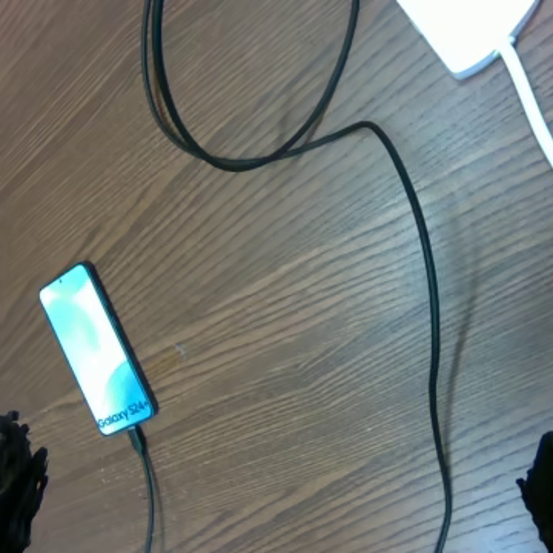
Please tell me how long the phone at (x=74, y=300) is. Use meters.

0.158 m

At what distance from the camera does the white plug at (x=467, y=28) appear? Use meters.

0.294 m

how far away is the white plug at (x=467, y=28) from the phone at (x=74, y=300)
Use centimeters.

39.5 cm

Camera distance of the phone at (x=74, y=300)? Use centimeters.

46.9 cm

